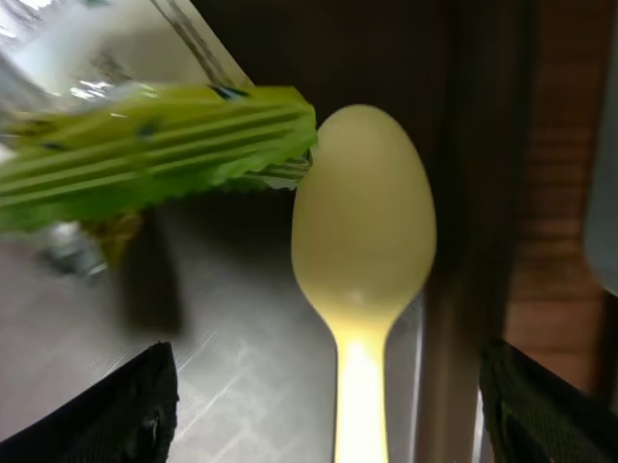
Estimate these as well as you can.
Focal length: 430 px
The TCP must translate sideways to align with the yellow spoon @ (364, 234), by 10 mm to the right.
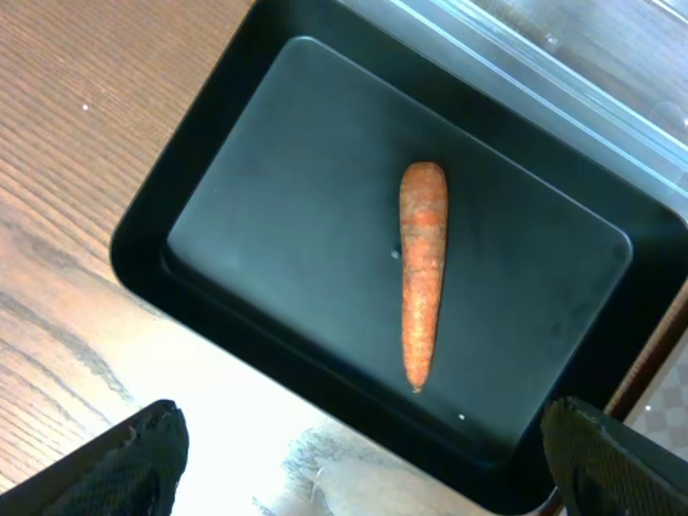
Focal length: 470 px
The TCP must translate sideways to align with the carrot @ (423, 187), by 34 mm to the right.
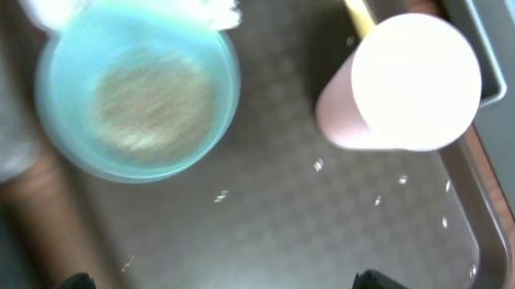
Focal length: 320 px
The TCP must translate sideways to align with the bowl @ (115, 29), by 72 mm to the left.
